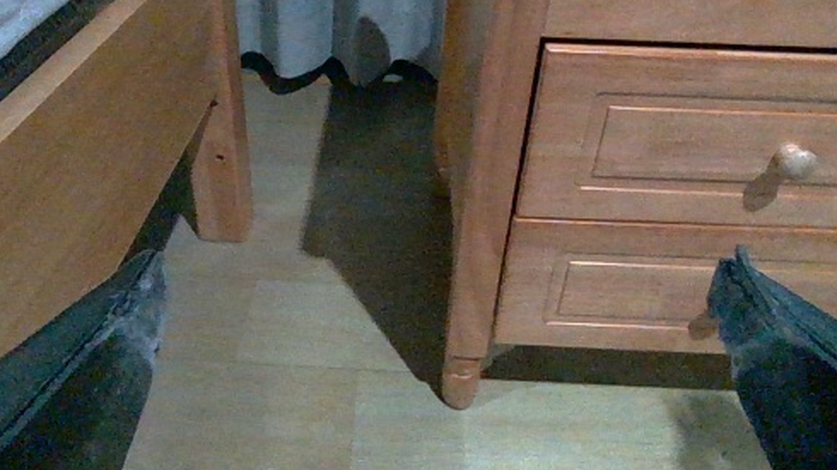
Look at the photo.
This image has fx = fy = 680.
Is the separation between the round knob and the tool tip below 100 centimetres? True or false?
True

